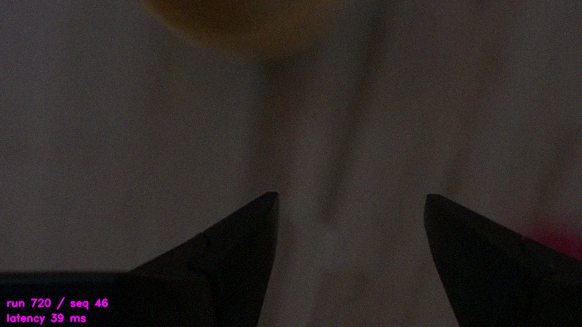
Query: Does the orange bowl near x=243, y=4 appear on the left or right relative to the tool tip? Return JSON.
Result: {"value": "left"}
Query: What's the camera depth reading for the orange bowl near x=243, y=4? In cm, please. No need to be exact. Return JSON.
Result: {"value_cm": 23}
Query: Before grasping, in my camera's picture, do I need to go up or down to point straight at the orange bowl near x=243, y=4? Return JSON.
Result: {"value": "up"}
